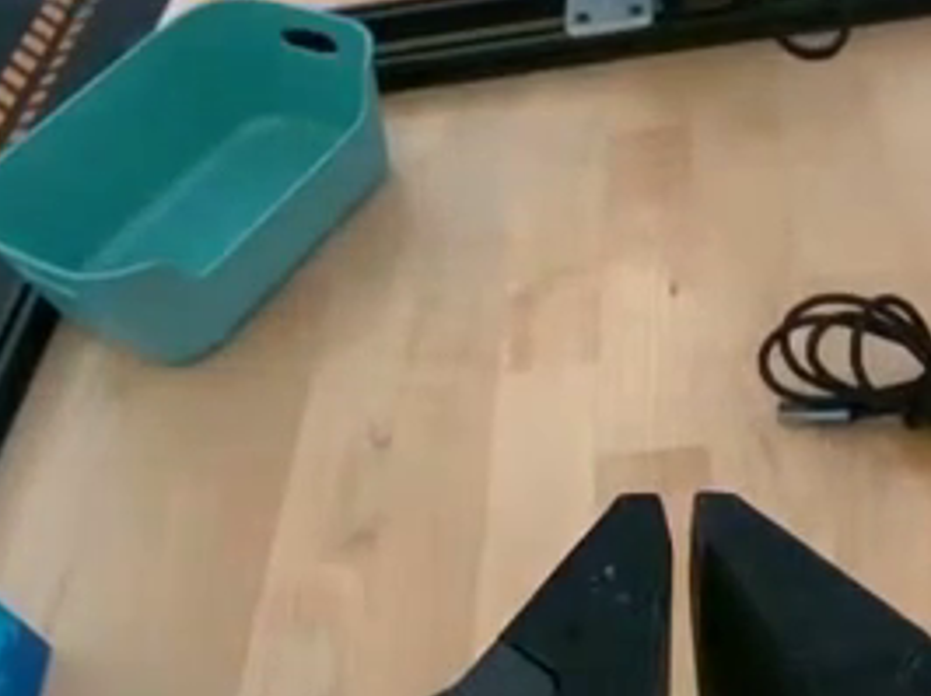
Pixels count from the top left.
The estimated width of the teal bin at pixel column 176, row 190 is two hundred thirteen millimetres.
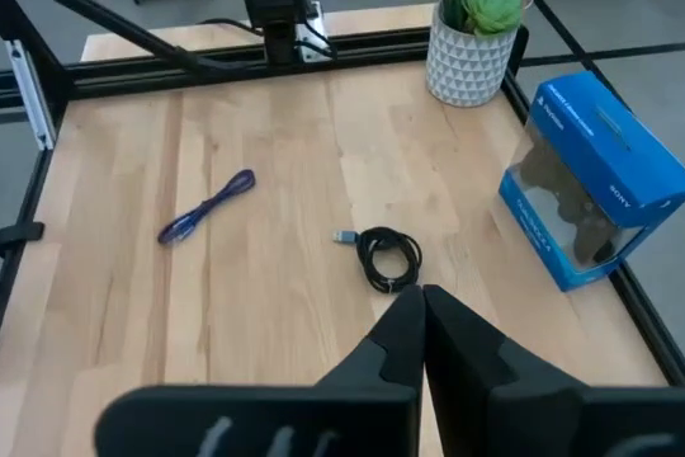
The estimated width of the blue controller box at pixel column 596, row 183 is one hundred eighty-two millimetres.
